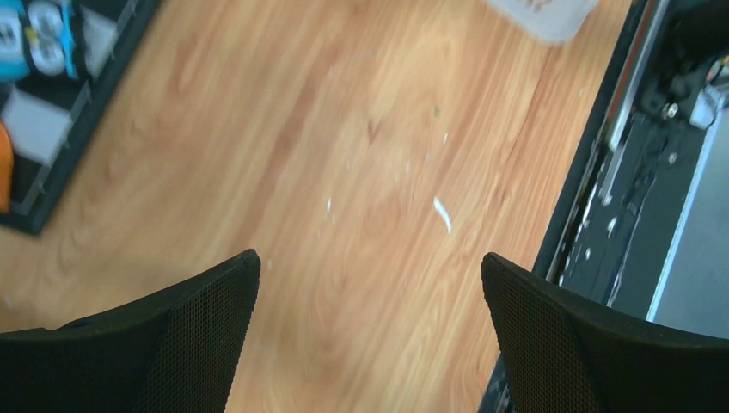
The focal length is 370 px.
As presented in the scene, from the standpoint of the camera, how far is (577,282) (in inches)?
15.08

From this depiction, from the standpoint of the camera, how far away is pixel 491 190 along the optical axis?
359mm

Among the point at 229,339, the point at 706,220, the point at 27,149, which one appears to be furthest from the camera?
the point at 706,220

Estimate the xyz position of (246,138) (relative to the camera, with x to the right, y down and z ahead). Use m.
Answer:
(-0.103, -0.060, 0.306)

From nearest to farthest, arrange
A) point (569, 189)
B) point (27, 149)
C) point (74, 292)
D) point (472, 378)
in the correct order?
point (27, 149), point (74, 292), point (472, 378), point (569, 189)

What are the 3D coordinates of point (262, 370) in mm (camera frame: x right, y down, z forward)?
(-91, 134, 309)

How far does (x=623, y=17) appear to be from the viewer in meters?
0.398

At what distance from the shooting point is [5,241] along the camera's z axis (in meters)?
0.266

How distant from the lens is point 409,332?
33.9 centimetres

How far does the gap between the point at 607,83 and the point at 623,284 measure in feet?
0.706

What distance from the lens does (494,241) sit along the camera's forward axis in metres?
0.360

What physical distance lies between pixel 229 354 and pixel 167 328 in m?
0.040

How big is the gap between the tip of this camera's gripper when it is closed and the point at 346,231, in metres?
0.178

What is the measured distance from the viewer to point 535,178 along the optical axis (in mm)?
371

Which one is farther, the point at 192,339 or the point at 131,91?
the point at 131,91

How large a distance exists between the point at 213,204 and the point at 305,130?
9.7 centimetres

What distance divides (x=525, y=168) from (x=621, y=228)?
13.3 centimetres

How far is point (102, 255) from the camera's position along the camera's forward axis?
0.281 metres

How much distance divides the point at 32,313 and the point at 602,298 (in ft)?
1.666

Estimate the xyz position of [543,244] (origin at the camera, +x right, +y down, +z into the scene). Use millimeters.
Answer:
(176, 35, 376)

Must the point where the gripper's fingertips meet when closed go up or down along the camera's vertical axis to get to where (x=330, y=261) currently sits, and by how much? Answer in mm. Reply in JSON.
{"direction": "down", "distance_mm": 26}

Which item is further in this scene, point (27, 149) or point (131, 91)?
point (131, 91)

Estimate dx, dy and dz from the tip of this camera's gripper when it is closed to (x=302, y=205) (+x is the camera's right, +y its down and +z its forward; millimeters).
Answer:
(-58, -23, 167)

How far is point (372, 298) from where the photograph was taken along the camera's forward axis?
33.1cm

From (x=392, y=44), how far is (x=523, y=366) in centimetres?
30.2

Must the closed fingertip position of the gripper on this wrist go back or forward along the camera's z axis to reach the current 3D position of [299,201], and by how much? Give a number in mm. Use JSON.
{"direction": "forward", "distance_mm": 167}

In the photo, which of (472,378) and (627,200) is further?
(627,200)
